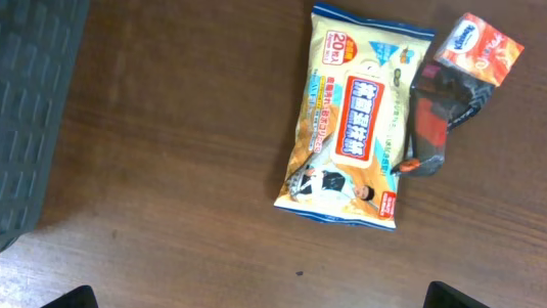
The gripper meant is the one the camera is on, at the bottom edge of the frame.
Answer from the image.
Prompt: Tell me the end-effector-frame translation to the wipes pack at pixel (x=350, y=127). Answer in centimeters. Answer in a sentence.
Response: Move 9.1 centimetres to the right, 2.7 centimetres down and 26.9 centimetres forward.

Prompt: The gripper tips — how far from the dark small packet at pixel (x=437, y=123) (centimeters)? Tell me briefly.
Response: 33.7 centimetres.

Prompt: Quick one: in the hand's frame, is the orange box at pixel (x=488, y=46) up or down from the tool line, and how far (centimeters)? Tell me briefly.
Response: Should be 5.0 centimetres up.

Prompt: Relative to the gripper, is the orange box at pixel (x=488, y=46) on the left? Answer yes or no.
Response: no

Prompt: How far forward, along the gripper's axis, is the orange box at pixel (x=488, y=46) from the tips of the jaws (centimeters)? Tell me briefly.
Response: Approximately 31.8 centimetres.

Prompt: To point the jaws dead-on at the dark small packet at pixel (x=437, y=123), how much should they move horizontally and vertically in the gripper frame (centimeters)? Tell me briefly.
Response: It's 18.7 centimetres to the right and 2.5 centimetres down.

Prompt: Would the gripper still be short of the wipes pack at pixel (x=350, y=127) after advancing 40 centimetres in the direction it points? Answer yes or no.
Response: no

